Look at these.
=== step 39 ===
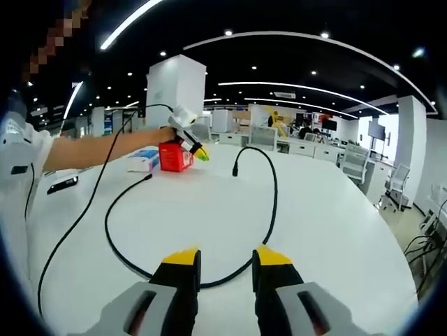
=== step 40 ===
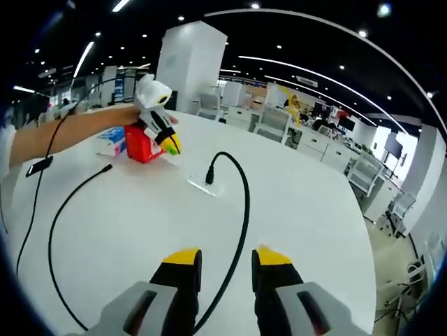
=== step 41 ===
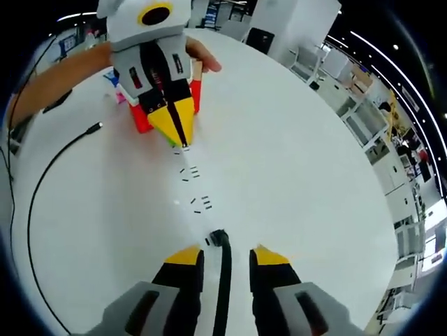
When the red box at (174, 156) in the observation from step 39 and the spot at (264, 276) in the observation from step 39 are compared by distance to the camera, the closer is the spot at (264, 276) in the observation from step 39.
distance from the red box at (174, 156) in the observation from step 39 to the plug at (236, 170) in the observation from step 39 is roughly 204 millimeters
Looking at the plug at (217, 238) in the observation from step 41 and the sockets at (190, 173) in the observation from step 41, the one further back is the sockets.
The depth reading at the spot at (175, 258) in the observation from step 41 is 83 millimeters.
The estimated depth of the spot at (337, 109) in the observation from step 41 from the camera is 1195 millimeters.
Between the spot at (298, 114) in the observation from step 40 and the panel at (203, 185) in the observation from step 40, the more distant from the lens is the spot at (298, 114) in the observation from step 40.
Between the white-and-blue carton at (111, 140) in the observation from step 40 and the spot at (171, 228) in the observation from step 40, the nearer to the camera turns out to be the spot at (171, 228) in the observation from step 40.
